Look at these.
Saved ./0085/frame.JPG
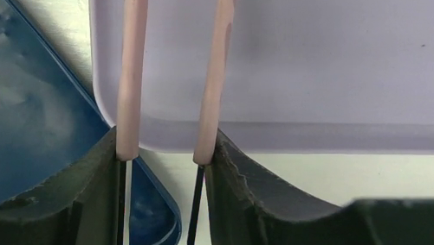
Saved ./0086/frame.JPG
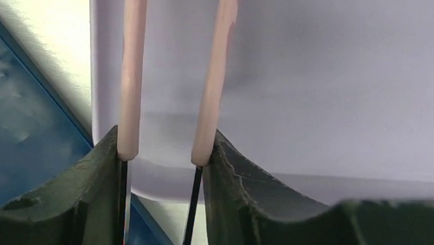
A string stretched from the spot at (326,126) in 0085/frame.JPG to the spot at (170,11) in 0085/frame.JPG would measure 9.8 centimetres.
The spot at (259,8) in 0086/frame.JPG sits 15.1 centimetres from the camera.
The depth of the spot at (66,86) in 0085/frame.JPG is 16.9 centimetres.
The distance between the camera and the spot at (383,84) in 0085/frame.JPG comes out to 19.4 centimetres.
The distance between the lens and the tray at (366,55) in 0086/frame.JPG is 16.6 centimetres.
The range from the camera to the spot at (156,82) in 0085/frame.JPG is 17.6 centimetres.
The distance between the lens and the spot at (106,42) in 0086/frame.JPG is 14.9 centimetres.
